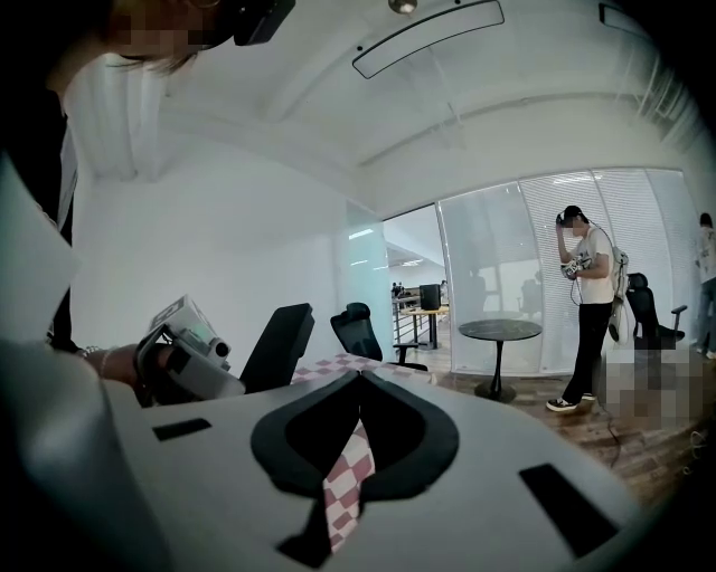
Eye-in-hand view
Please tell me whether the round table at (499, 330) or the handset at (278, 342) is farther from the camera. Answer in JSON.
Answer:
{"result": "round table"}
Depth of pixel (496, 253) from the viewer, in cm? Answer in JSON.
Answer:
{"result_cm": 169.5}
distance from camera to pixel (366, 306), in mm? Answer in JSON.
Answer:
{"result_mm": 1610}
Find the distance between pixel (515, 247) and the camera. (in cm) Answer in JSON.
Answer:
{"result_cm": 154.5}
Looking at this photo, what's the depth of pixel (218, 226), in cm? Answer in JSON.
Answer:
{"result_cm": 101.1}
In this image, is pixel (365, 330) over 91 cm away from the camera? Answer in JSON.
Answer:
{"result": true}
